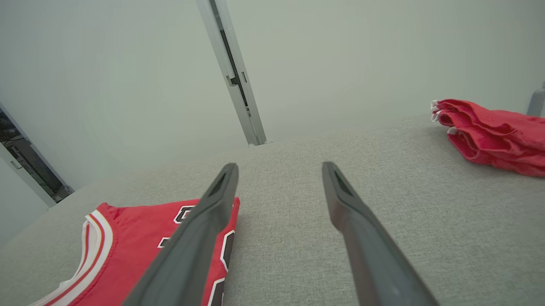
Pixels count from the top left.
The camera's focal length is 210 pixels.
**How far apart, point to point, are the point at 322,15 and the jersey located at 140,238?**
About 68.7 centimeters, straight-line.

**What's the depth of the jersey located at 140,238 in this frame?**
It's roughly 24.5 centimeters from the lens.

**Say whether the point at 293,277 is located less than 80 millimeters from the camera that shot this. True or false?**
false

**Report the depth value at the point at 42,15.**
Approximately 64.7 centimeters.

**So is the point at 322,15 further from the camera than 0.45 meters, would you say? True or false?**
true

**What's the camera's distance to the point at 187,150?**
The camera is 86.6 centimeters from the point at 187,150.

